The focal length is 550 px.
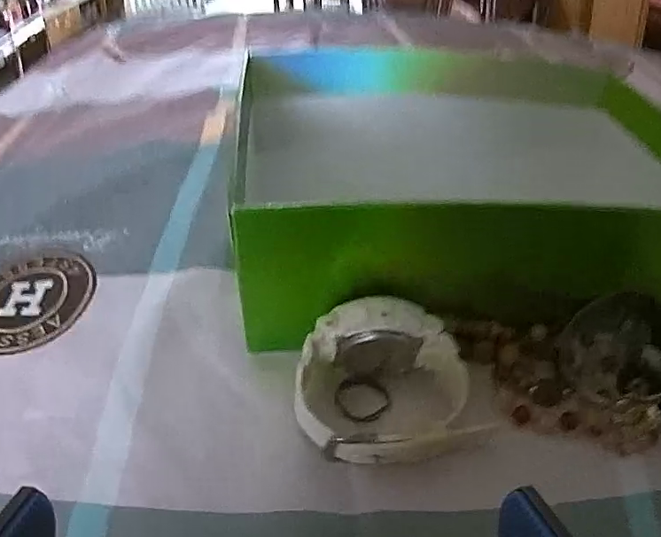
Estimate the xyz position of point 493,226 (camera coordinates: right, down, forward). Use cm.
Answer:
(6.2, -1.7, 20.1)

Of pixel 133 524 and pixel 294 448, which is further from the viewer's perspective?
pixel 294 448

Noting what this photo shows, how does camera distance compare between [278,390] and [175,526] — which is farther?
[278,390]

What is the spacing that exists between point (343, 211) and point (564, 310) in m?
0.117

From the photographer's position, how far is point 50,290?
0.869ft

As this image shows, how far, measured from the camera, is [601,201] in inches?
13.54

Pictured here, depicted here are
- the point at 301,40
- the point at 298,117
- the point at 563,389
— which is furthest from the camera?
the point at 301,40

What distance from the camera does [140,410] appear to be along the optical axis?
20.6cm

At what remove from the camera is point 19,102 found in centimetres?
51.3

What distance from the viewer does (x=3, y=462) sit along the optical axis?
0.594ft

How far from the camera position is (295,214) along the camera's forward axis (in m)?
0.192

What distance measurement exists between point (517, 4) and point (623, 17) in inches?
23.73

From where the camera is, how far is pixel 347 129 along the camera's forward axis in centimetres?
38.2

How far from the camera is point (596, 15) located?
77.68 inches

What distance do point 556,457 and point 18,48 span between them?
11.924ft

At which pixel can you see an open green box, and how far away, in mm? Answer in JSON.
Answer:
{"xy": [496, 261], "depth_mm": 212}

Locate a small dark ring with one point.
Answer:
(362,405)

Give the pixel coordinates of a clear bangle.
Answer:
[624,340]

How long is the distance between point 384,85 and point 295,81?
62 millimetres

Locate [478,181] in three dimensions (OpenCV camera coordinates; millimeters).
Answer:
(99, -59, 352)
